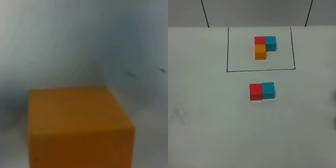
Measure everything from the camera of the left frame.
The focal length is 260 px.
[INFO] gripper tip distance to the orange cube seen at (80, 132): 29 mm.
